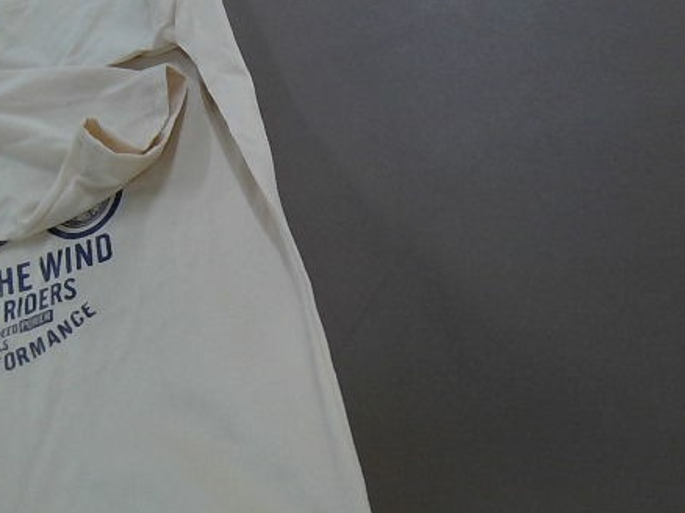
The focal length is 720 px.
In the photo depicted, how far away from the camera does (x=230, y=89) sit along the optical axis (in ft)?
1.271

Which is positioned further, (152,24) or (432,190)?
(152,24)

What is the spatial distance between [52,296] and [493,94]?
247mm

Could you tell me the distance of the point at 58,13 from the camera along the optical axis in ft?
1.378

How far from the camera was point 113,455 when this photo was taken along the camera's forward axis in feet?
1.082

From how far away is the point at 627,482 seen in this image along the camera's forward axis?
309 mm

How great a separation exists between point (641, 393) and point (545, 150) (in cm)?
12.4

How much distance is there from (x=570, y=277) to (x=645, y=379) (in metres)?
0.056

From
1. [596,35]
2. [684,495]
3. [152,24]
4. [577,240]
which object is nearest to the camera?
[684,495]

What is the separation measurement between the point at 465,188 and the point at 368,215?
4.9cm

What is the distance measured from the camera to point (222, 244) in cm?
36.2

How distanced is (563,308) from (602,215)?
50 mm

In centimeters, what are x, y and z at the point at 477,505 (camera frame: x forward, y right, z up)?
(31.5, 6.0, -11.0)

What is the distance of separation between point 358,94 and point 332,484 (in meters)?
0.200

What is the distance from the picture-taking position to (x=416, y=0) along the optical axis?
39.5cm

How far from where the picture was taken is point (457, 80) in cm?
37.8

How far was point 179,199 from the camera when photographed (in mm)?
376

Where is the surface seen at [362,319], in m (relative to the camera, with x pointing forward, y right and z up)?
(0.348, 0.009, -0.031)

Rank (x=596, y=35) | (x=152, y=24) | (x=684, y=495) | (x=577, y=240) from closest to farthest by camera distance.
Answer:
(x=684, y=495)
(x=577, y=240)
(x=596, y=35)
(x=152, y=24)

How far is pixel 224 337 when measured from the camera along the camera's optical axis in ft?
1.117

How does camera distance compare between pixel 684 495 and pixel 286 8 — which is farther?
pixel 286 8

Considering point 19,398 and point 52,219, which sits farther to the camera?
point 52,219

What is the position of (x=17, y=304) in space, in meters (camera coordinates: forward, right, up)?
(0.370, -0.167, -0.025)
